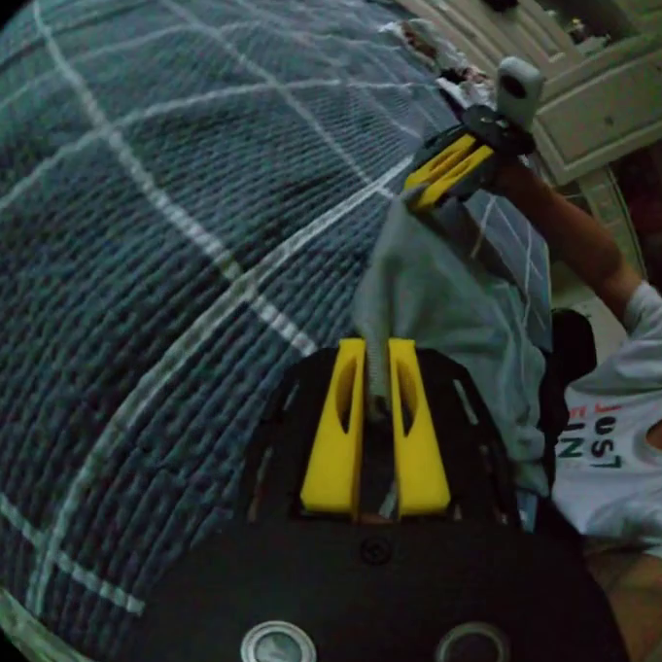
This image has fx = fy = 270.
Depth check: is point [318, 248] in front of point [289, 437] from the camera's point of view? No.
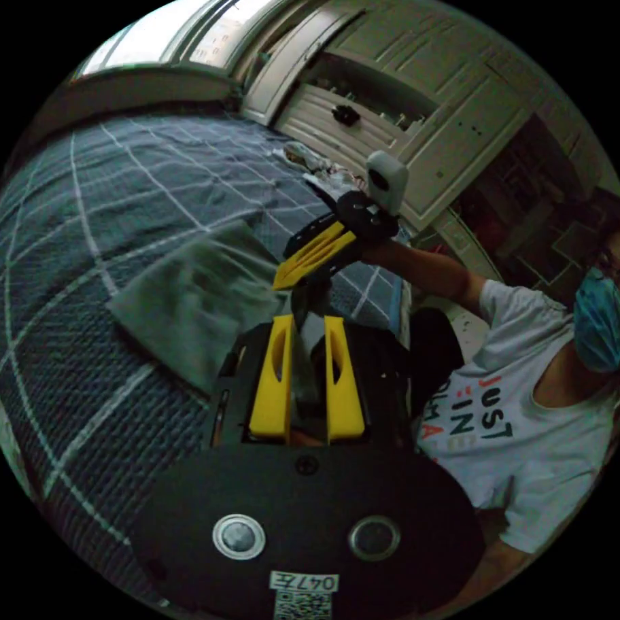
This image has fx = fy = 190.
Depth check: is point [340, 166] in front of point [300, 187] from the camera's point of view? No.
